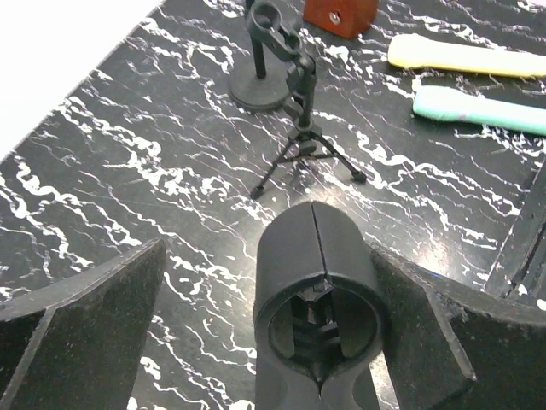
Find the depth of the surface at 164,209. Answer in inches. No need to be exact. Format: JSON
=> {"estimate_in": 19}
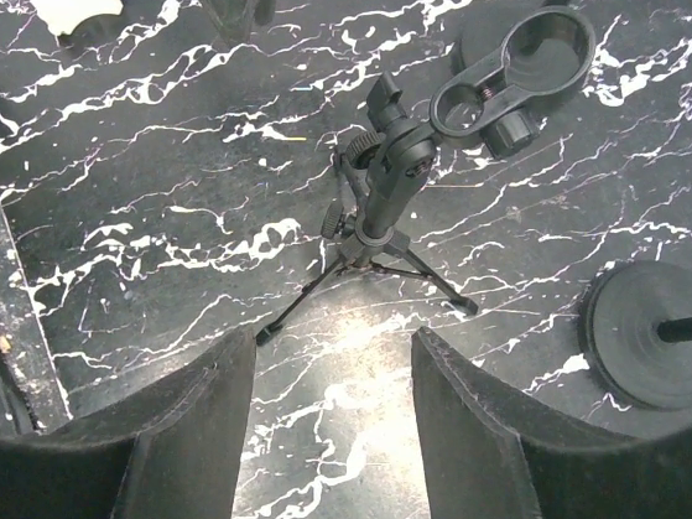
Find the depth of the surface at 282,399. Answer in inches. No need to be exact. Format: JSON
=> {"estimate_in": 14}
